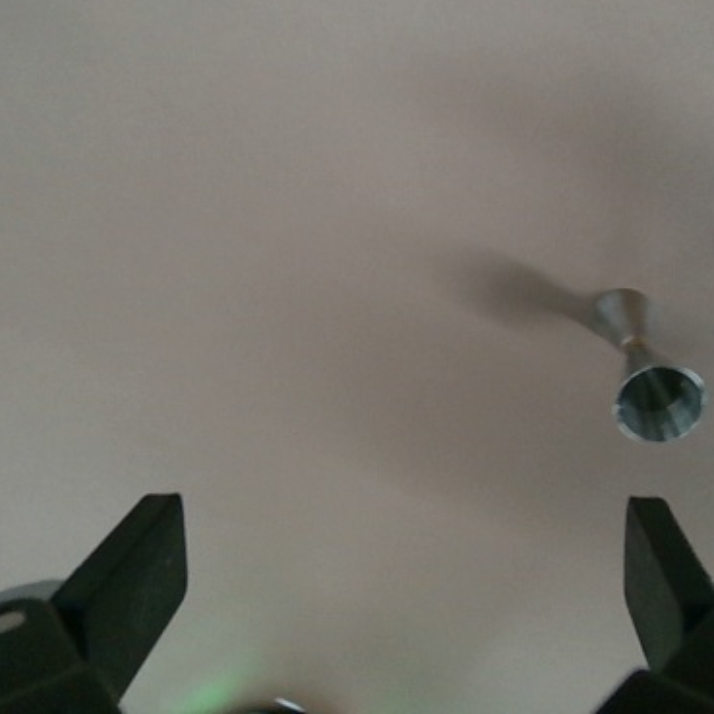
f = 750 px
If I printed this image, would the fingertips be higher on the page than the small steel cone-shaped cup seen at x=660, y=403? No.
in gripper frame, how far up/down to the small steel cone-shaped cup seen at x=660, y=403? Move the gripper 3.8 centimeters down.
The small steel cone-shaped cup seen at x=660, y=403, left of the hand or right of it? Easy: right.
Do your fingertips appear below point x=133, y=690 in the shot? No.
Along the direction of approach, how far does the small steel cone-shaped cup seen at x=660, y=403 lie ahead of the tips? 24.0 centimeters or so.
